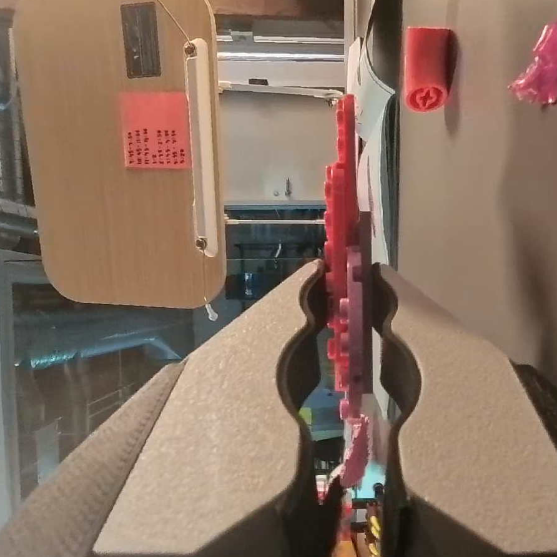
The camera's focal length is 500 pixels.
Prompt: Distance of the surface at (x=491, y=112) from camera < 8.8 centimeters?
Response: no

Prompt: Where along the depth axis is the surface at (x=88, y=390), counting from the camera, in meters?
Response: 4.919 meters

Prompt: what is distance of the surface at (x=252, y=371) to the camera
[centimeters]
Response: 9.4 centimeters

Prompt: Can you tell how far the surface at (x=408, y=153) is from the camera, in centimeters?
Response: 26.0 centimeters

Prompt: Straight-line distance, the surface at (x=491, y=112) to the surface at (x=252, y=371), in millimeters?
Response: 102 millimeters

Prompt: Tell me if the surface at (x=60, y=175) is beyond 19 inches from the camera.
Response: yes

